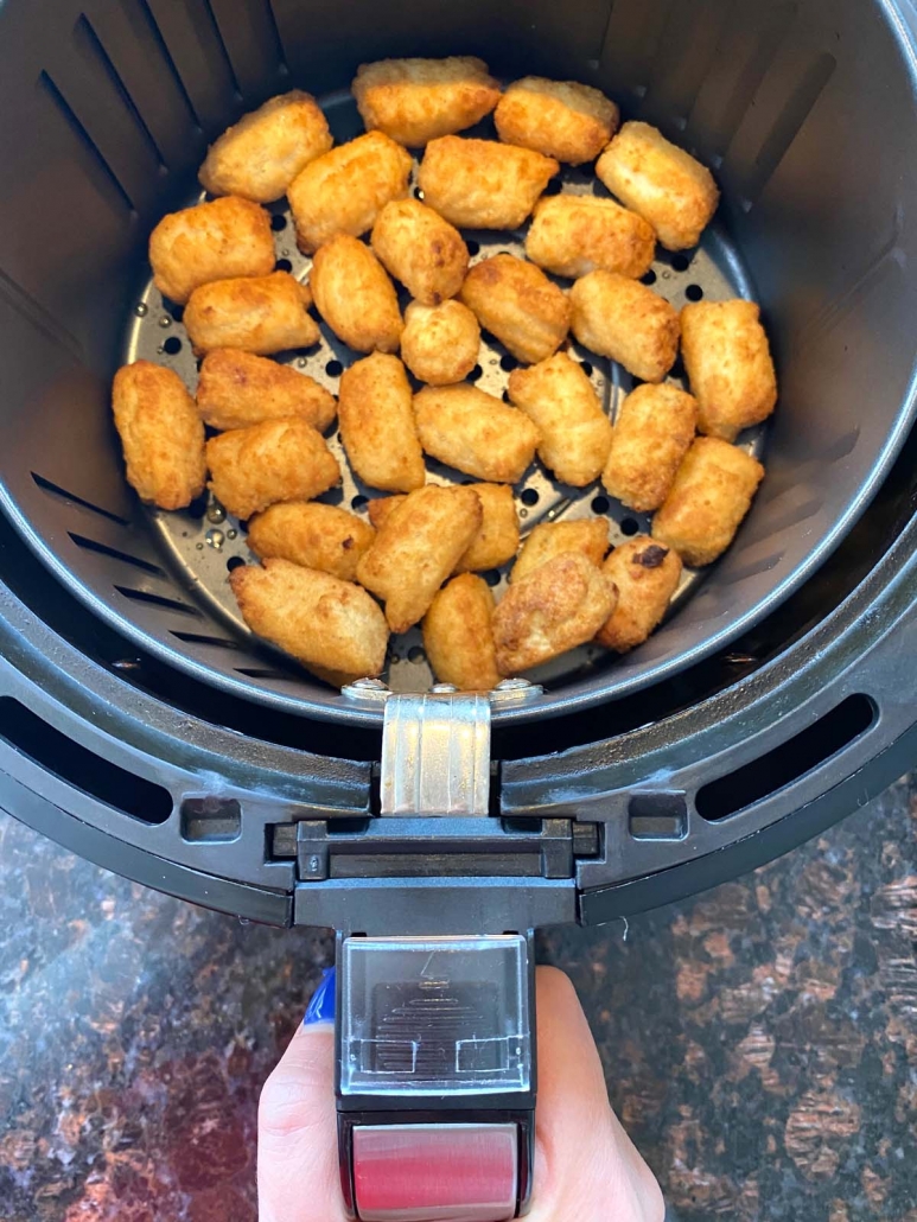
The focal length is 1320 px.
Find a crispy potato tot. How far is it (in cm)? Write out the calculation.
Position in the image: (313, 618)
Opposite edges: (231, 572), (384, 659)
Size in the image = √((384 - 231)² + (659 - 572)²) = 176 px
Actual size ≈ 4.2 cm
Distance = focal length · actual size / size in the image = 1320 · 4.2 / 176 = 31.5 cm
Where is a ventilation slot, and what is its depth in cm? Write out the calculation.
Position in the image: (787, 761)
Opposite edges: (700, 814), (874, 706)
Size in the image = √((874 - 700)² + (814 - 706)²) = 205 px
Actual size ≈ 4.0 cm
Distance = focal length · actual size / size in the image = 1320 · 4.0 / 205 = 25.8 cm
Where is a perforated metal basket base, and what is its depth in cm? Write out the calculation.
Position in the image: (324, 362)
Opposite edges: (148, 508), (750, 293)
Size in the image = √((750 - 148)² + (508 - 293)²) = 639 px
Actual size ≈ 16.7 cm
Distance = focal length · actual size / size in the image = 1320 · 16.7 / 639 = 34.5 cm
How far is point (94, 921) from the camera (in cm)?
33.3
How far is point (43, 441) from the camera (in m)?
0.30
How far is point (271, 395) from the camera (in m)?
0.33
